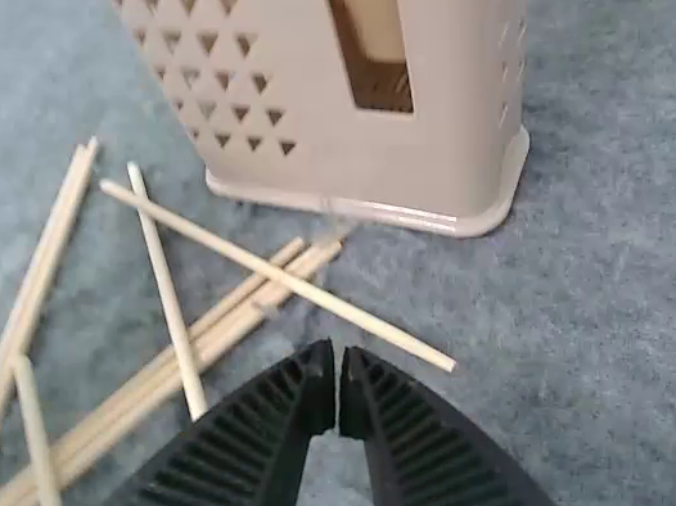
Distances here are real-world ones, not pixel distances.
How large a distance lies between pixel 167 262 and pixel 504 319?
148mm

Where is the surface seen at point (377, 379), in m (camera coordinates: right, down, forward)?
(0.008, 0.026, 0.117)

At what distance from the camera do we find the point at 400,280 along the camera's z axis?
0.751 ft

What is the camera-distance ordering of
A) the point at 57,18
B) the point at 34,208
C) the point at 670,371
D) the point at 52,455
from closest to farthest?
1. the point at 670,371
2. the point at 52,455
3. the point at 34,208
4. the point at 57,18

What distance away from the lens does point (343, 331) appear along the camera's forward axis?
22.1 centimetres

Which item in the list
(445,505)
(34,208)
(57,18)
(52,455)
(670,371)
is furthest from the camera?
(57,18)

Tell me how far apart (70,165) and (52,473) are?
169 mm

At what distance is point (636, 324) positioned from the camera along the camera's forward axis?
0.196 m

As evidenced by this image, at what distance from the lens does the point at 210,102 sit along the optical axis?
0.234 meters

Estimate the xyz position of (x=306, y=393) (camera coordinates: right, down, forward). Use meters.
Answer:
(-0.006, 0.027, 0.113)

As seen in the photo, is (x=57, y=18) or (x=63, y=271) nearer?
(x=63, y=271)

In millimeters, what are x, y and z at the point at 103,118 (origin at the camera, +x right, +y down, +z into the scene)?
(-131, -75, 336)

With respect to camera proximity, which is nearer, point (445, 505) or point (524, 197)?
point (445, 505)

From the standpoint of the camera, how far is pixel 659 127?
0.793 feet

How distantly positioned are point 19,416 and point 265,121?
14.8 cm

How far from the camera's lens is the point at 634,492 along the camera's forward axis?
0.168 m

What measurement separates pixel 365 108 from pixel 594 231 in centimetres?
10.1

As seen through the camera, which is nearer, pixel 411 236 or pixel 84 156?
pixel 411 236

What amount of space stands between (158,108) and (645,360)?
273 mm

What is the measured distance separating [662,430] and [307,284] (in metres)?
0.134

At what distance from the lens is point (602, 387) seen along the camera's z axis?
18.7cm

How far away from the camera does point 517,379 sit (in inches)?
7.70

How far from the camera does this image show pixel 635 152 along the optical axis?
0.238 meters
